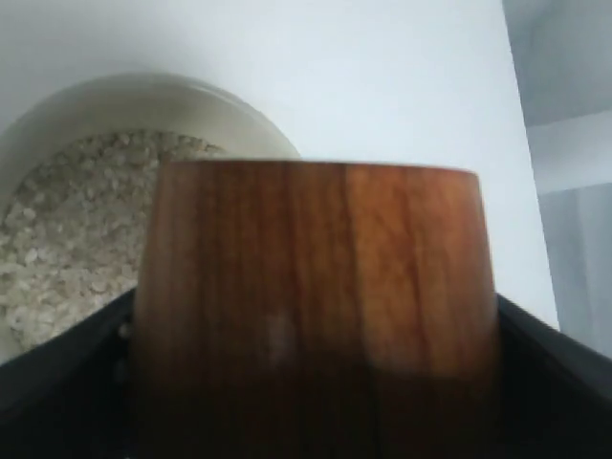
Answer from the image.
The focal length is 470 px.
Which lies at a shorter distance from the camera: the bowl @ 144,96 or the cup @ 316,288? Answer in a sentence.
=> The cup is in front.
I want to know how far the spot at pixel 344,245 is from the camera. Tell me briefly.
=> Somewhere near 3.0 inches.
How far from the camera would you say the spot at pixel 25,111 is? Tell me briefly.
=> Depth: 7.1 inches.
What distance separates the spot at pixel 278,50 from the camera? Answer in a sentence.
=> I'd estimate 10.3 inches.
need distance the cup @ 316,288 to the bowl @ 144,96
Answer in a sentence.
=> They're about 4.6 inches apart.
